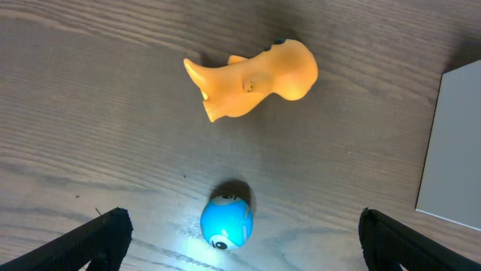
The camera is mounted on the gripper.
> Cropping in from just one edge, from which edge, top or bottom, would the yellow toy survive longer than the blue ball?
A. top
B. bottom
B.
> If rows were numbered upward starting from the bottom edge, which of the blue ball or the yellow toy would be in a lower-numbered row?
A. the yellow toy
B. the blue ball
B.
